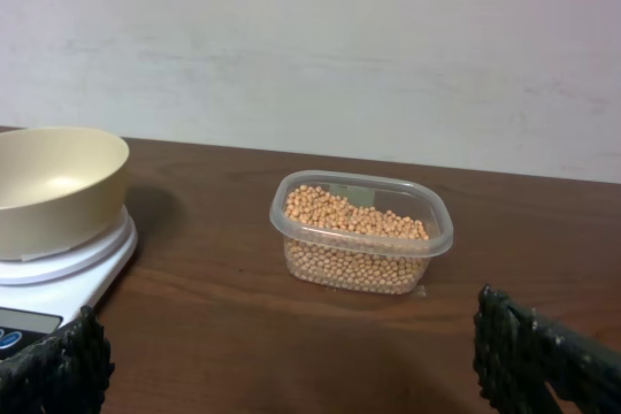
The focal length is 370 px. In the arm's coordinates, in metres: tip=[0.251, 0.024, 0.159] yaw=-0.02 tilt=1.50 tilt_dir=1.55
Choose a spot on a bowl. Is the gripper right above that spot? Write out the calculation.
Bowl: at (21, 190)
Spot straight below the gripper: below the image
Offset right in the image ≈ -0.261 m
Offset up in the image ≈ 0.271 m
Image right, in the arm's axes = (cos(yaw), sin(yaw)) = (cos(-0.02), sin(-0.02)) = (1.000, -0.020)
Image up, in the arm's axes = (-sin(yaw), cos(yaw)) = (0.020, 1.000)
Move = offset right × image right + offset up × image up = -0.261 × (1.000, -0.020) + 0.271 × (0.020, 1.000) = (-0.256, 0.276) m
Target = tip + move = (0.251, 0.024) + (-0.256, 0.276) = (-0.005, 0.300) m
Length of the move = √((-0.256)² + 0.276²) = 0.376 m
Lined up (within 0.02 m)? 0.376 ≥ 0.02, so no
